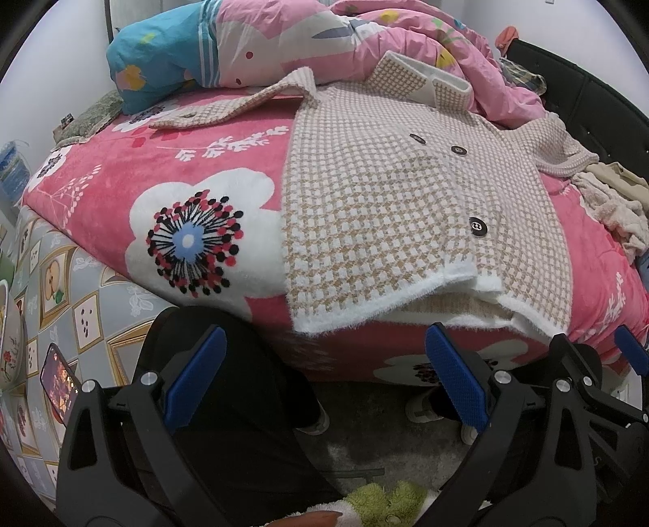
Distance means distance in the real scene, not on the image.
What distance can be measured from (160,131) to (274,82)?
1.050 ft

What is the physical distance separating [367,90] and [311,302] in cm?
55.0

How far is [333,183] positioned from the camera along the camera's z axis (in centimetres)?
26.2

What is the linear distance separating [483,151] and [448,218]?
0.931 feet

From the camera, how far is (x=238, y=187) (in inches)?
11.11

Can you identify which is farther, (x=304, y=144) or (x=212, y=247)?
(x=304, y=144)

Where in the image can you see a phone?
[61, 381]

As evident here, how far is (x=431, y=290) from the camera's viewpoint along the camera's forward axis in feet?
0.667

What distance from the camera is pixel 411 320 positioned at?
0.227 meters

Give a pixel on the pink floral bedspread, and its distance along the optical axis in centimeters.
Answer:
(122, 183), 29.8 centimeters

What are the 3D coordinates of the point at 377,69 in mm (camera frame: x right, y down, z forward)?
(120, -440, 449)

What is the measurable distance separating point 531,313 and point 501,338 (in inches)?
2.03

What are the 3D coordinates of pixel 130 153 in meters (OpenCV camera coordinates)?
(-0.392, -0.213, 0.356)

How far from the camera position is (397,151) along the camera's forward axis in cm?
29.1

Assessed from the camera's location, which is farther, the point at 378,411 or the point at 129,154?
the point at 378,411

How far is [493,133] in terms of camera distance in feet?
1.433

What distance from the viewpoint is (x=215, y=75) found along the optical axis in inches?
19.55

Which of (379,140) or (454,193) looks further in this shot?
(379,140)

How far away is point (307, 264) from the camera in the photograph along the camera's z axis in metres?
0.224
